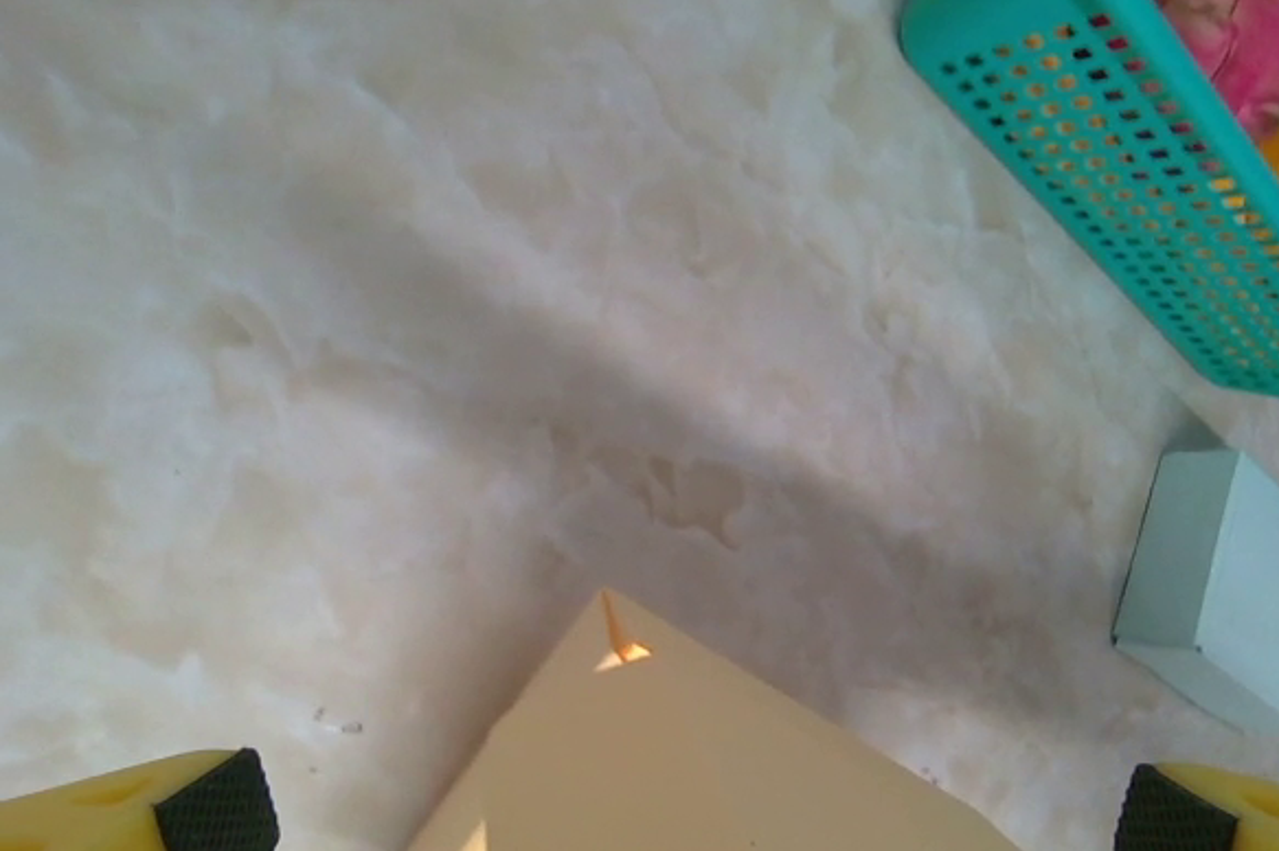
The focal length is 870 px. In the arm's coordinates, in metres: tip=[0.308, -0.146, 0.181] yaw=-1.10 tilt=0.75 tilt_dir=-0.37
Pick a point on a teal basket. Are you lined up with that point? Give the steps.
Teal basket: pixel (1141, 194)
Where the gripper would land, going straight down: (336, 620)
Error right in the picture ~ 0.285 m
Error up in the picture ~ 0.157 m
Picture right, in the arm's axes = (cos(yaw), sin(yaw)) = (cos(-1.10), sin(-1.10)) = (0.454, -0.891)
Picture up, in the arm's axes = (-sin(yaw), cos(yaw)) = (0.891, 0.454)
Move = error right * picture right + error up * picture up = 0.285 * (0.454, -0.891) + 0.157 * (0.891, 0.454) = (0.269, -0.183) m
Target = tip + move = (0.308, -0.146) + (0.269, -0.183) = (0.577, -0.329) m
Distance to move = sqrt(0.269**2 + (-0.183)**2) = 0.325 m
Lined up (within 0.02 m)? 0.325 >= 0.02, so no
